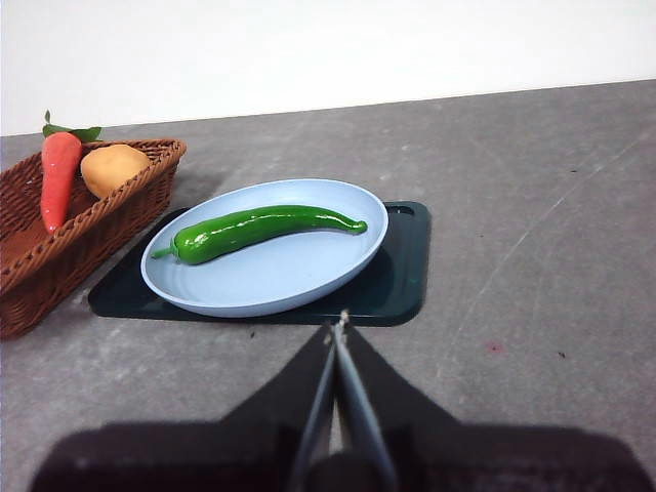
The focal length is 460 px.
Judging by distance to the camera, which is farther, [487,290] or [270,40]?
[270,40]

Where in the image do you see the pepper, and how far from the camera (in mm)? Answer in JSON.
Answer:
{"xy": [259, 231], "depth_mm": 396}

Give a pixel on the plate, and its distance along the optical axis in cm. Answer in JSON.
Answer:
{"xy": [278, 282], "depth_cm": 35.6}

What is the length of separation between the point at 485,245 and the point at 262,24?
51.0 cm

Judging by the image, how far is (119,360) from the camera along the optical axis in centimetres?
31.7

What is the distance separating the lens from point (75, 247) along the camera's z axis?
1.218ft

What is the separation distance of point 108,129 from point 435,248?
0.68 m

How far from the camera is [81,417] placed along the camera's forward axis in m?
0.28

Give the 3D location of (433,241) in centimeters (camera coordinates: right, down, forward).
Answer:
(8.0, -0.3, 38.0)

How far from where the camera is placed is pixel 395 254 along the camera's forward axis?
36.7 centimetres

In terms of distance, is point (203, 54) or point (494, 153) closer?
point (494, 153)

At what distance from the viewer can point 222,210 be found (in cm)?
43.3

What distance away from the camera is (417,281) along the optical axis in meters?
0.33

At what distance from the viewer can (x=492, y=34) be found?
0.64 metres

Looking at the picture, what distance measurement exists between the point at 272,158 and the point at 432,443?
56.4 cm

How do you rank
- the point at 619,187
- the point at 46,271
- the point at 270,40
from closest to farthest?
1. the point at 46,271
2. the point at 619,187
3. the point at 270,40

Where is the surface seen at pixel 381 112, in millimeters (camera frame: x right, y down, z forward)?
(67, -196, 685)

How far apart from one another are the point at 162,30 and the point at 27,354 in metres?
0.56

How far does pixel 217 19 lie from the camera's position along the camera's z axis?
692mm
